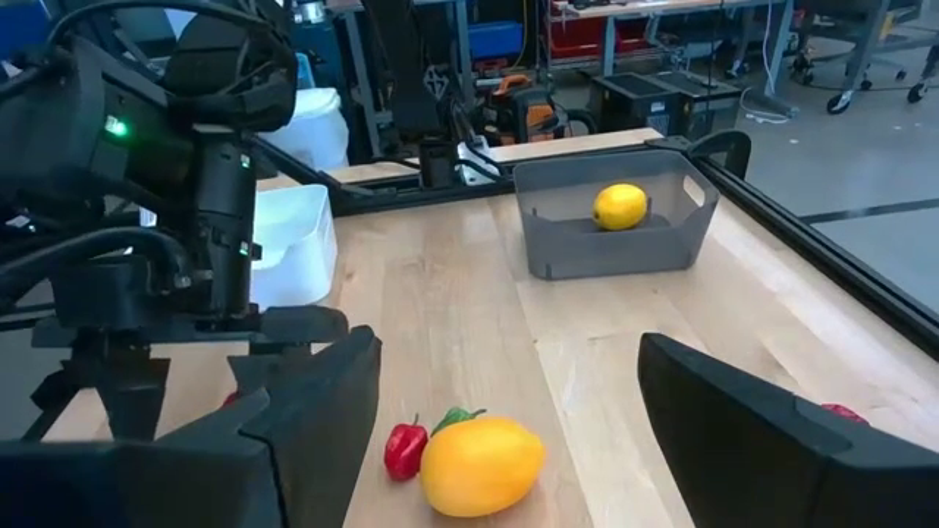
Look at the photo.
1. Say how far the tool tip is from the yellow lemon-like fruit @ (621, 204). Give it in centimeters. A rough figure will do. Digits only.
45
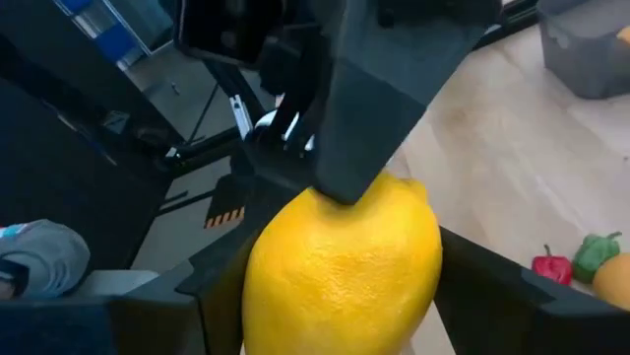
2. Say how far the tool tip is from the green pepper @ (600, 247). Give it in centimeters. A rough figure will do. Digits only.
24
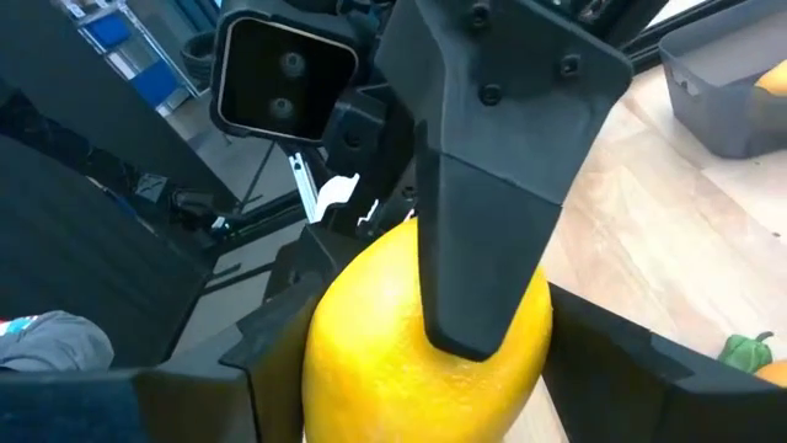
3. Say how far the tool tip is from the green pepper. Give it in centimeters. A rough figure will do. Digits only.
24
